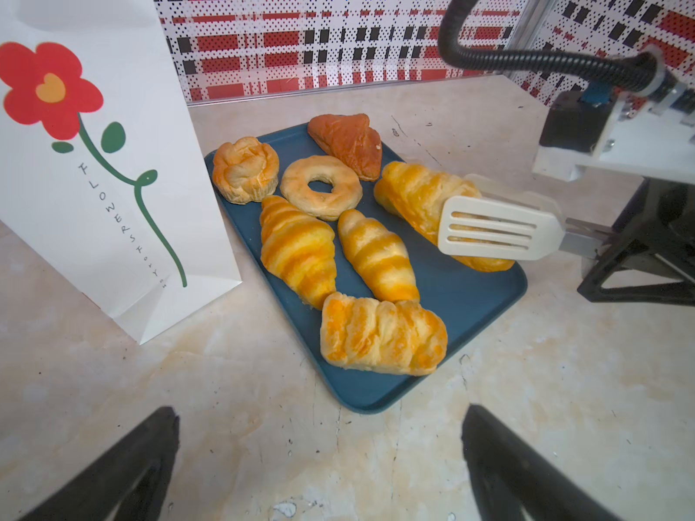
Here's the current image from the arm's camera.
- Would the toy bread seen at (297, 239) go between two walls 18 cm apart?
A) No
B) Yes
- B
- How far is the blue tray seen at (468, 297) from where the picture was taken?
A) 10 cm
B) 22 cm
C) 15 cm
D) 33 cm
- D
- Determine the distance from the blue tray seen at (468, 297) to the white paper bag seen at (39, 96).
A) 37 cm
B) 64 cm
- A
